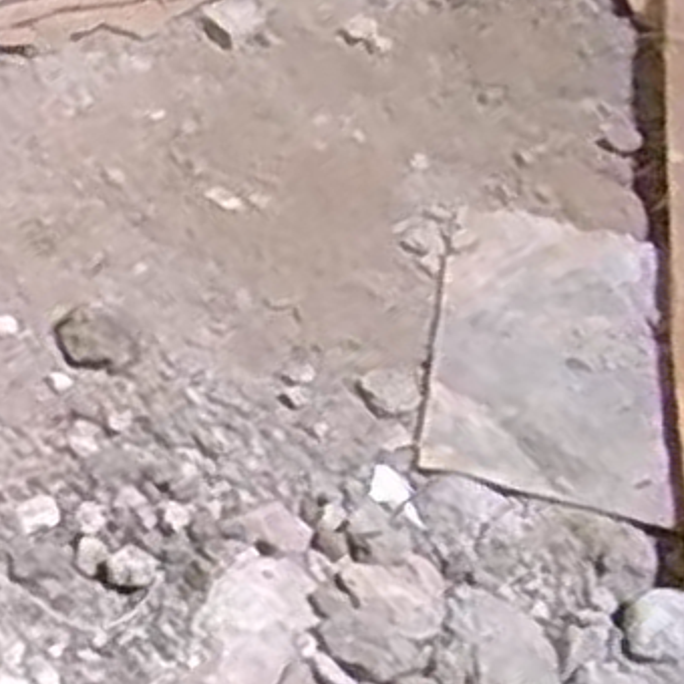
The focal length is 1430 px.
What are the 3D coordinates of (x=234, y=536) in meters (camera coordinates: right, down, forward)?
(-0.035, 0.063, 0.465)

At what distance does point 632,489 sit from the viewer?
51.0 cm

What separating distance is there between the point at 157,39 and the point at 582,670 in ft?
1.28

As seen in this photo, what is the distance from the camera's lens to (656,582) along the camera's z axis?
1.604ft

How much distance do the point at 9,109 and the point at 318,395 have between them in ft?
0.73

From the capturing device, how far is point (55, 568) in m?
0.46

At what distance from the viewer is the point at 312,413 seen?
0.53 m

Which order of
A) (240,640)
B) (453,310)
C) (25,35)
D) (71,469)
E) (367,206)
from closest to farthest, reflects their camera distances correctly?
1. (240,640)
2. (71,469)
3. (453,310)
4. (367,206)
5. (25,35)

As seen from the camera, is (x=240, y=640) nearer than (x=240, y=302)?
Yes

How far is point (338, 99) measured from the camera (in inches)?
26.95

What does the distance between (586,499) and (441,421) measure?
2.31 inches

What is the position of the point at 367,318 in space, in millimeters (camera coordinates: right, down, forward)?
(10, -9, 571)

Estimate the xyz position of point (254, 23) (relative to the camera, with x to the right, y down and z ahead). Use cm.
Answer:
(-4.3, -15.7, 70.9)

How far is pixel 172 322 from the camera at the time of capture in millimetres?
551

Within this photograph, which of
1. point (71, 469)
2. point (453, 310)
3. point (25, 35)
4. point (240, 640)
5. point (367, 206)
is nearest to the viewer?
point (240, 640)

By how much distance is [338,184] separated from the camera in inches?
25.22

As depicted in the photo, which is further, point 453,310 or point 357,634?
point 453,310

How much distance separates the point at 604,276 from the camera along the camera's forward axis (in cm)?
59.7

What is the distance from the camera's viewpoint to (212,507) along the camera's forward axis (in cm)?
47.5

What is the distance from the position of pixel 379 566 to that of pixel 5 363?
161 mm

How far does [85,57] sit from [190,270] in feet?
0.53

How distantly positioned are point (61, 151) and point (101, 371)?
148 mm
